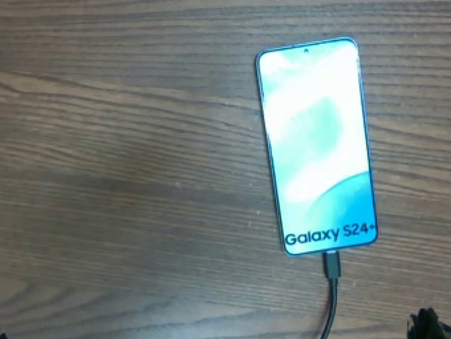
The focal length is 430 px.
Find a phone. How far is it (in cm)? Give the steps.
Pixel: (309, 73)
Endpoints: (305, 44), (333, 249)
Apparent span = sqrt((333 - 305)^2 + (249 - 44)^2) = 207 px
Physical span ≈ 15.7 cm
Depth = focal length * physical span / apparent span = 430 * 15.7 / 207 = 32.6 cm
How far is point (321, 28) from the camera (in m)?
0.324
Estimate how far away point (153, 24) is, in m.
0.322
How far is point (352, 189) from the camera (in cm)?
33.0
